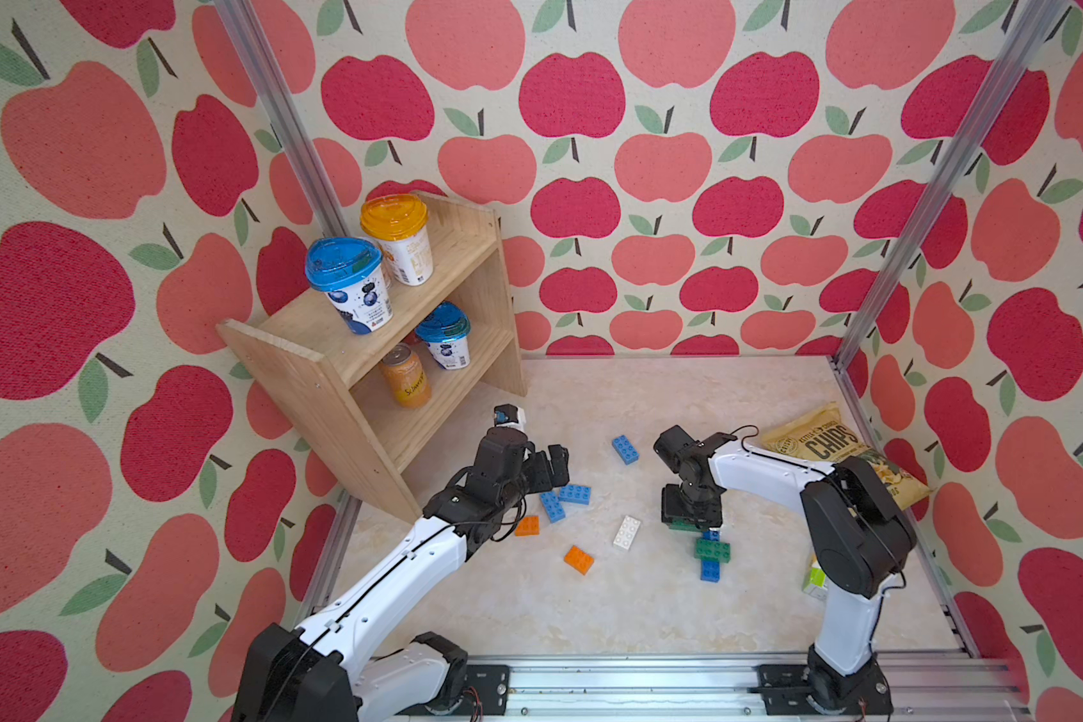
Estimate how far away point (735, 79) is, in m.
0.81
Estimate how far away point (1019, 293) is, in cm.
75.0
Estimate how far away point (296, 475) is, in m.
0.86
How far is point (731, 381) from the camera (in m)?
1.20
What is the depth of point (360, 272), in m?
0.60
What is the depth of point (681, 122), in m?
0.85
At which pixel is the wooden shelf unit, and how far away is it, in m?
(385, 407), 0.858 m
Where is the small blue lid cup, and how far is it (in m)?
(445, 329), 0.849 m
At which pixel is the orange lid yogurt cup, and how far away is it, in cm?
(397, 219), 66.3 cm
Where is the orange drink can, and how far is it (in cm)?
(407, 378), 79.9 cm
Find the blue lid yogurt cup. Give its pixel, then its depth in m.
(354, 279), 0.597 m
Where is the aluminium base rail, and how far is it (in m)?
(689, 706), 0.743 m
